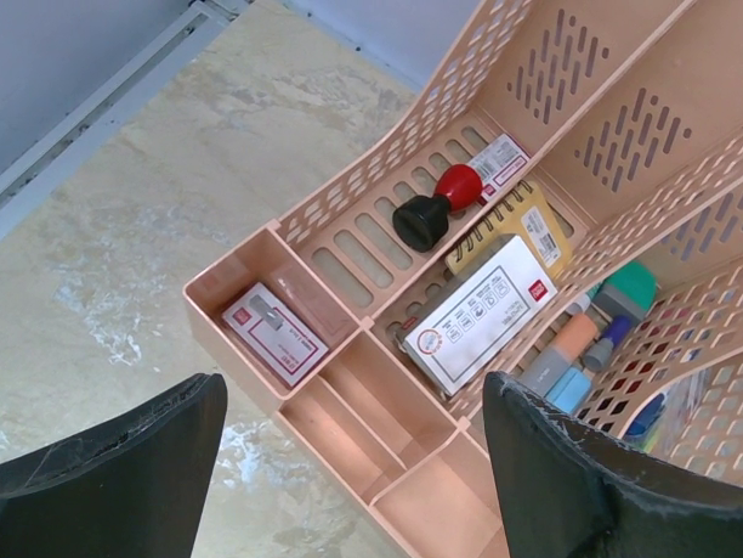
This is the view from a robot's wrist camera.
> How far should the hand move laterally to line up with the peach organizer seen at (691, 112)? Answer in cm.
21.8 right
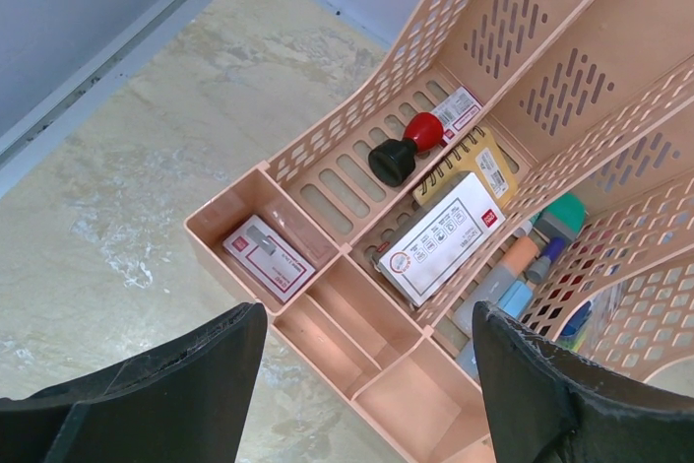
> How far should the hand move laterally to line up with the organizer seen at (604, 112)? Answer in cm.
19.7 right
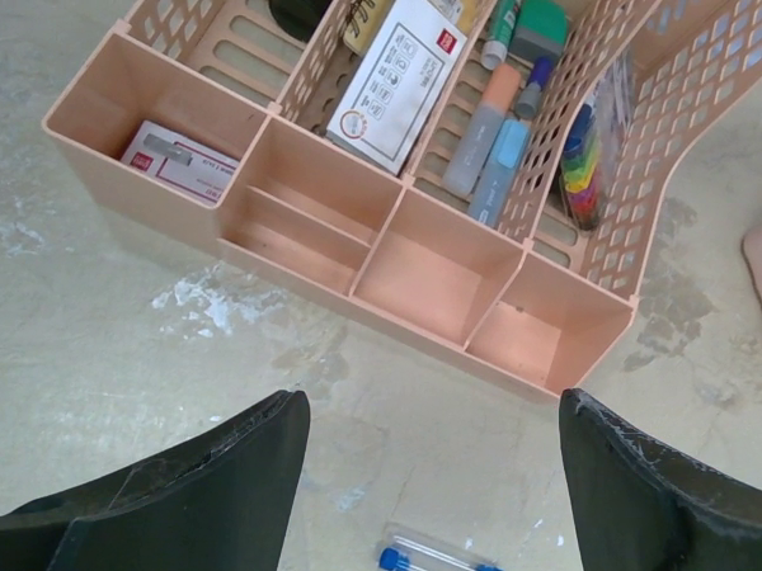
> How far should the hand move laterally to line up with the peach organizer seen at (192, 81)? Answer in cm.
13.2 left
